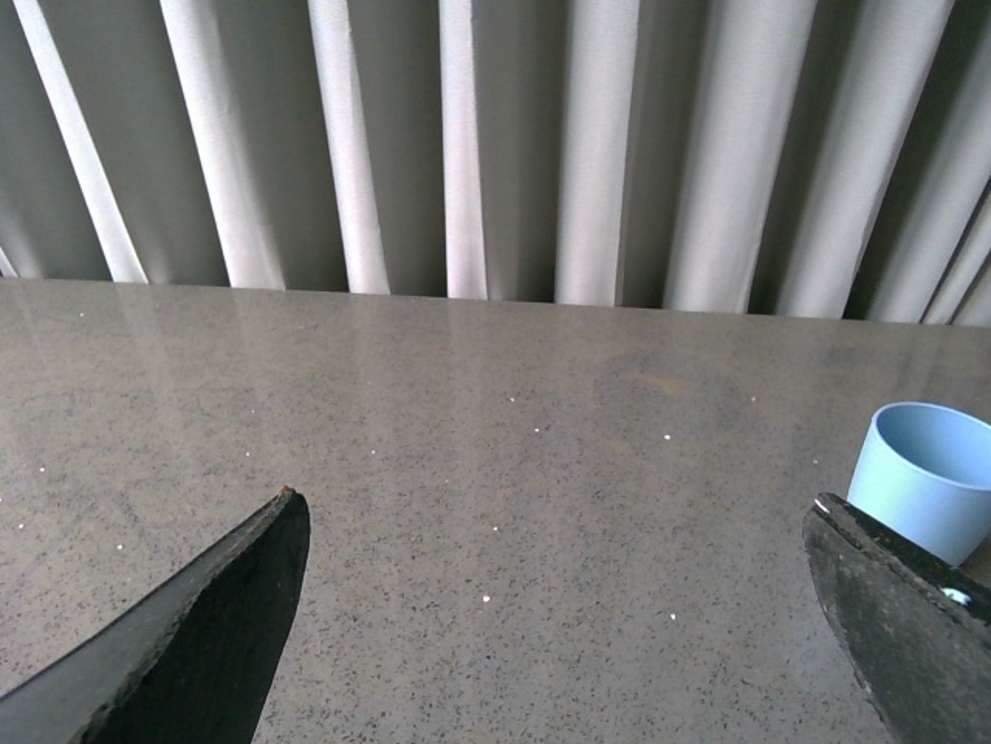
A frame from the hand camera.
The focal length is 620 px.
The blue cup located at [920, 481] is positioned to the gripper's right.
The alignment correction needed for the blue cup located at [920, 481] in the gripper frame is 221 mm to the right and 142 mm down.
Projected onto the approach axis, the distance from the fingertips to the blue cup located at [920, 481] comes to 180 mm.
